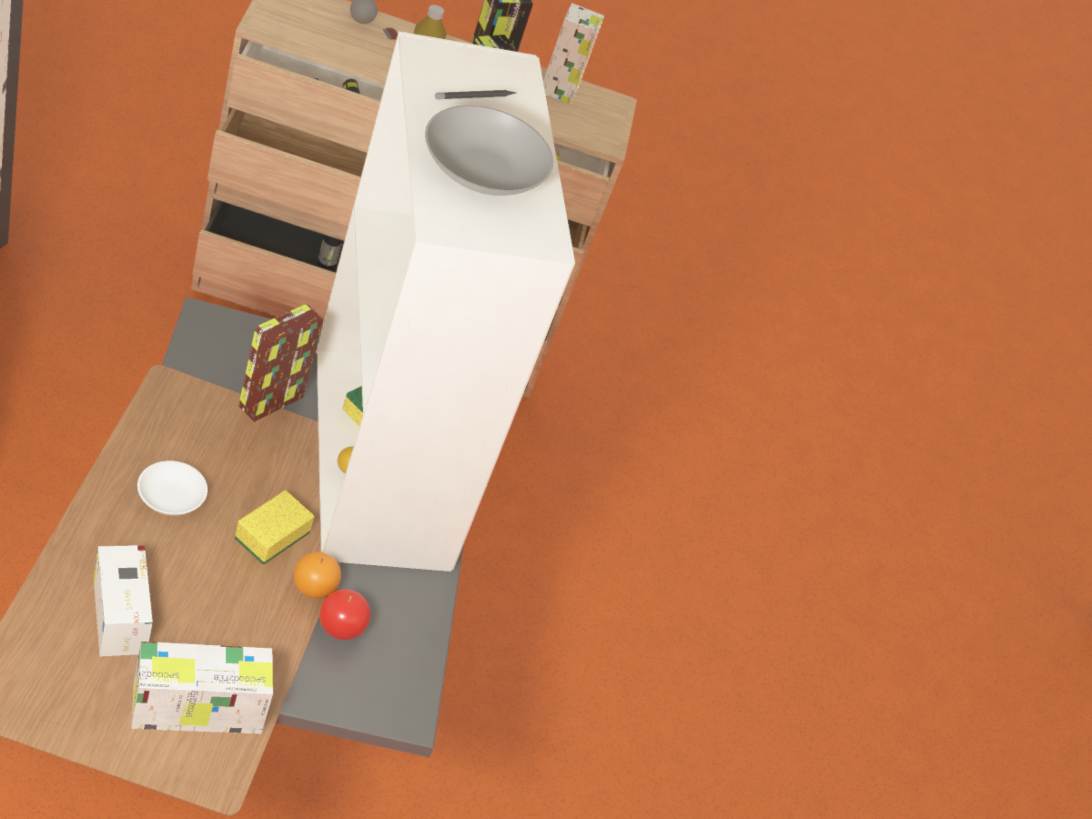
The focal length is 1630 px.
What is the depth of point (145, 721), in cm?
204.5
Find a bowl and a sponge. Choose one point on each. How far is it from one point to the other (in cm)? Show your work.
Bowl: pixel (172, 488), depth ~ 232.2 cm
Sponge: pixel (274, 527), depth ~ 227.9 cm
Offset across the image ~ 16.1 cm
Depth offset = 232.2 - 227.9 = 4.3 cm
Total distance = sqrt(offset across the image**2 + depth offset**2) = sqrt(16.1**2 + 4.3**2) = 16.7 cm
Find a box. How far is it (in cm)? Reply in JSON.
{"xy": [279, 361], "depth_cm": 238.4}
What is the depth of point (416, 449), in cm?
215.7
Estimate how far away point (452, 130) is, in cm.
202.2
